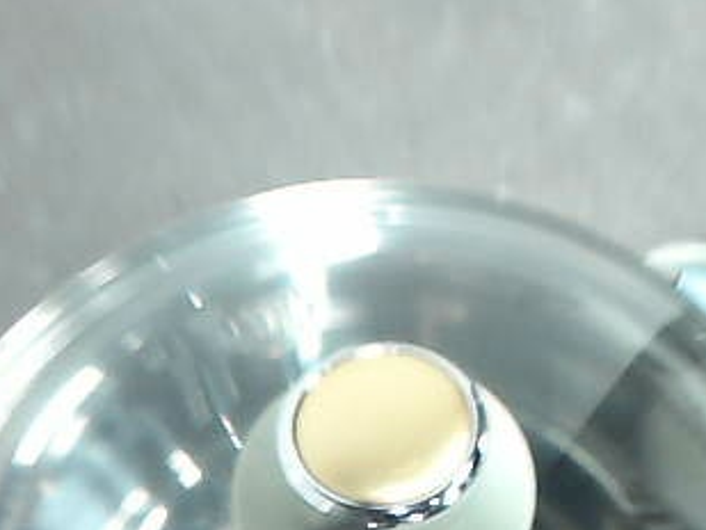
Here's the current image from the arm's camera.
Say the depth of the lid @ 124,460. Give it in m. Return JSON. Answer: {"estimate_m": 0.309}
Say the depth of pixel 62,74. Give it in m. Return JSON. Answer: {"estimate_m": 0.556}
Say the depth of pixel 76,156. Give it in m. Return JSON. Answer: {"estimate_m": 0.523}
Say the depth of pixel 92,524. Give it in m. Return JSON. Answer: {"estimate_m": 0.300}
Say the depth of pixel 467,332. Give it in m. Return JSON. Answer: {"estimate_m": 0.312}
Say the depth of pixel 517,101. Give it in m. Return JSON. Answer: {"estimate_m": 0.534}
